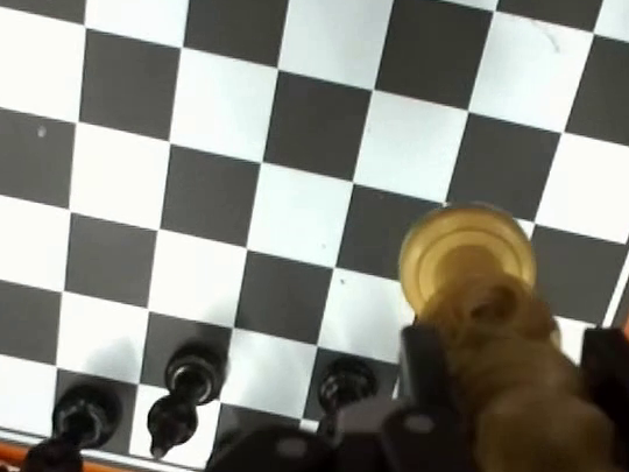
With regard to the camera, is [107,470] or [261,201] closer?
[261,201]

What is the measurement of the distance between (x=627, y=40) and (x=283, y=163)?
0.146 meters

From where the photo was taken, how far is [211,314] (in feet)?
1.285

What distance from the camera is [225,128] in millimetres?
363

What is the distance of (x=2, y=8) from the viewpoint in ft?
1.175

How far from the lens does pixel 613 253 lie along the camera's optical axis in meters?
0.359

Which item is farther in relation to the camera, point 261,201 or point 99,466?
point 99,466

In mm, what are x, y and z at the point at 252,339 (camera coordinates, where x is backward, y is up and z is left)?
(-394, -48, 28)

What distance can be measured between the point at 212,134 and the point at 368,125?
0.066m

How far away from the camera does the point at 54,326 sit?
1.322 ft

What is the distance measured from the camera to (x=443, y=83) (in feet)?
1.135

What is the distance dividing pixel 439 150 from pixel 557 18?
68 millimetres

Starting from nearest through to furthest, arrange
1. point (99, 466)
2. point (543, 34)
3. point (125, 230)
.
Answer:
point (543, 34) → point (125, 230) → point (99, 466)

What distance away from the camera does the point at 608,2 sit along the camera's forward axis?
1.078ft

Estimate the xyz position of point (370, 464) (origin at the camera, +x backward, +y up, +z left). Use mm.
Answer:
(-121, -33, -8)

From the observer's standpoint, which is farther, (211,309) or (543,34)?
(211,309)

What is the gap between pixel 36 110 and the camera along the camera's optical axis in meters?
0.370

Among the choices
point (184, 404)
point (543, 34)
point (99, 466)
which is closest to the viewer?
point (543, 34)

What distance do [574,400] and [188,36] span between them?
0.254 m

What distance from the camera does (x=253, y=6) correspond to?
0.346 m

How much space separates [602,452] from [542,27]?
0.235 m

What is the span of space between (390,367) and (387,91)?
0.413 feet

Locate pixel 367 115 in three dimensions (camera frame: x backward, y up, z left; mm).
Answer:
(-354, 49, -22)
